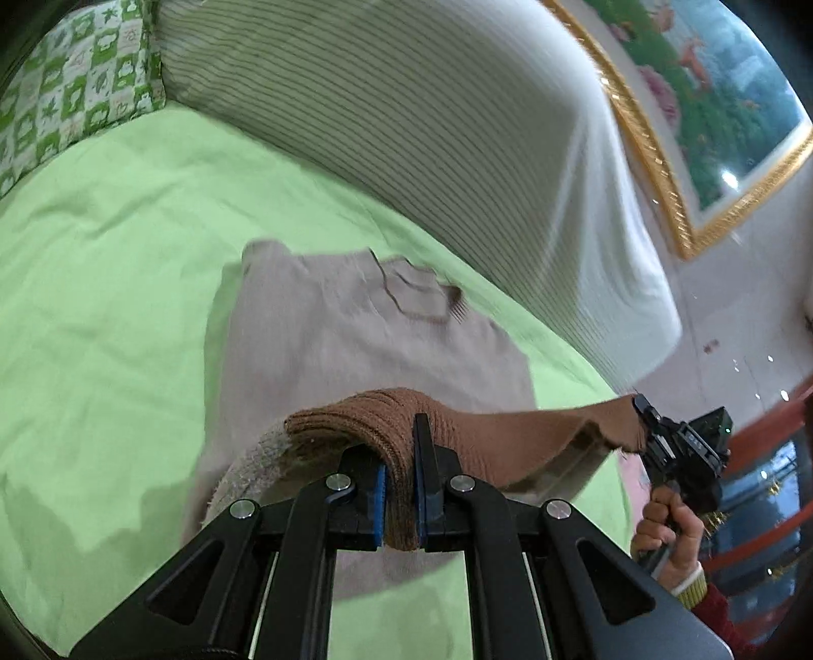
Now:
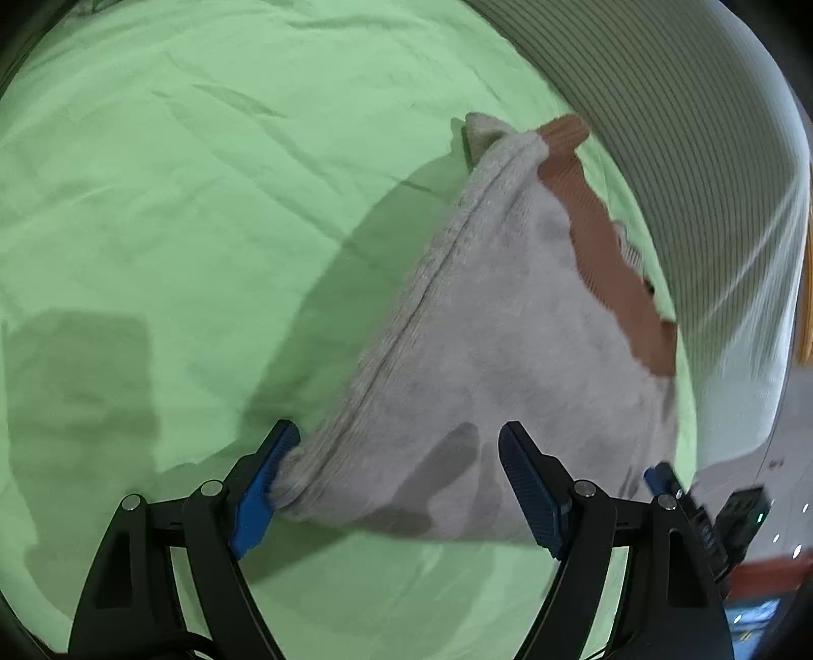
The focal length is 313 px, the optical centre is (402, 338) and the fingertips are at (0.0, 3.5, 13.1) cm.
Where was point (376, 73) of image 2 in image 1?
[150, 259]
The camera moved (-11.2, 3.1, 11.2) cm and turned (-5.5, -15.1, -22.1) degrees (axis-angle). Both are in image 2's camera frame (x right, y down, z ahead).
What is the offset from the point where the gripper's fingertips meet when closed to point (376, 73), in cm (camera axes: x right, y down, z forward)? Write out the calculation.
Same point in image 1: (150, 259)
Lens distortion: too large to triangulate
Depth by eye ≈ 16.0 cm
Right of the camera ≈ -1.9 cm
Down from the camera ≈ -18.7 cm
From the fingertips = (right, down, depth) - fingertips = (-1.9, -18.7, 16.0) - (0.0, 3.5, 13.1) = (-1.9, -22.2, 2.9) cm
Is that point where the fingertips would close? no
